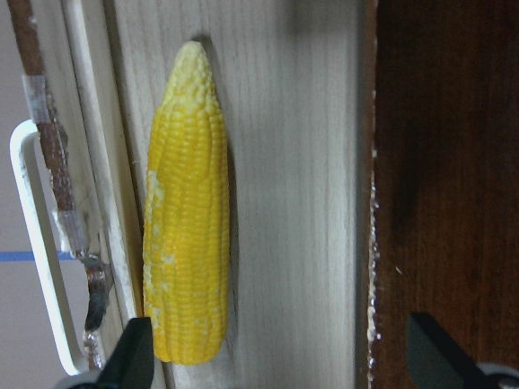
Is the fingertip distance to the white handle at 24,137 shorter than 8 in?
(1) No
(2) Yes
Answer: 2
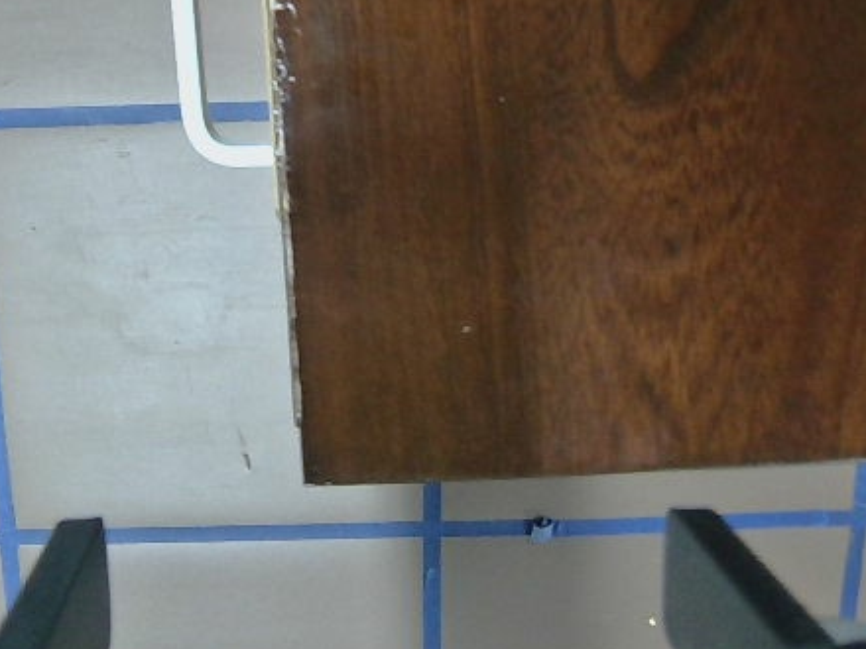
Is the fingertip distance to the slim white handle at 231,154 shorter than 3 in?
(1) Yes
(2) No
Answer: 2
